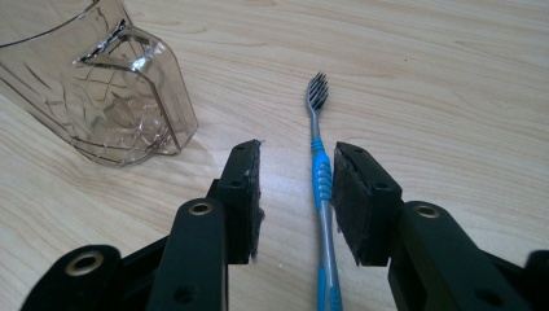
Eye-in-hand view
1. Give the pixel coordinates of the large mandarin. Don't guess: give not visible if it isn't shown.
not visible
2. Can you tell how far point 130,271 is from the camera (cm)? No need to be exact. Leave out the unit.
6
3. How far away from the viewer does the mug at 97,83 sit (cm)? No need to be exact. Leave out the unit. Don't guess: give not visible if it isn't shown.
13
